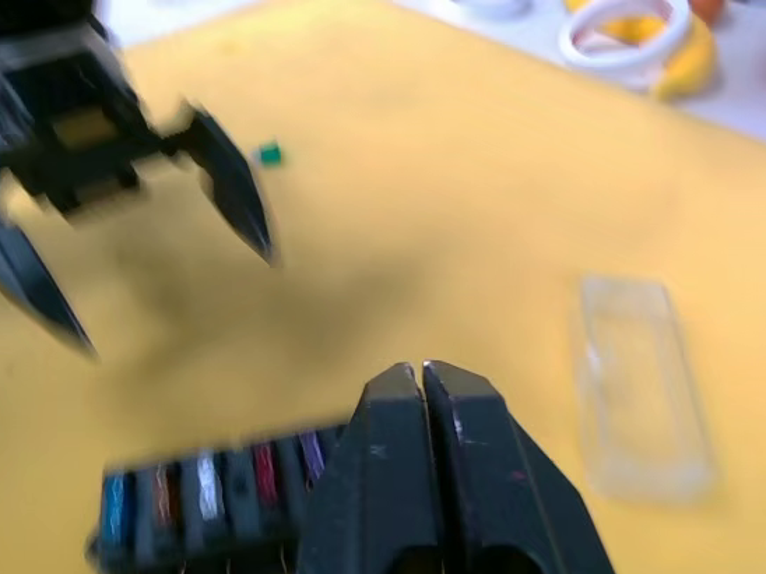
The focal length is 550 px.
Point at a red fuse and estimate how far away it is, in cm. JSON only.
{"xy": [266, 481], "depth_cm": 17.4}
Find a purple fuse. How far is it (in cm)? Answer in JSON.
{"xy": [312, 457], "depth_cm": 17.9}
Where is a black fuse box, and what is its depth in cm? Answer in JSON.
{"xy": [197, 524], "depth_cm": 16.7}
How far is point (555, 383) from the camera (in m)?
0.228
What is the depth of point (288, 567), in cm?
17.6
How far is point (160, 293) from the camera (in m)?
0.270
